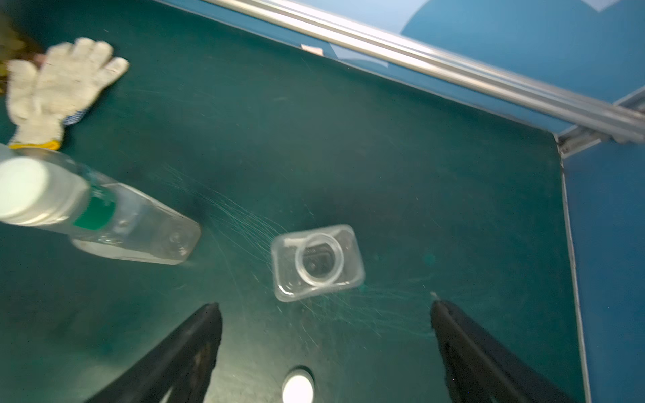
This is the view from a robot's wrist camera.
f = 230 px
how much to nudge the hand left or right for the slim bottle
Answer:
left 18.3 centimeters
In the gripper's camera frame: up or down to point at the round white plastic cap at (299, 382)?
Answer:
down
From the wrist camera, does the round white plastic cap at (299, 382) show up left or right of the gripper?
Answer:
left
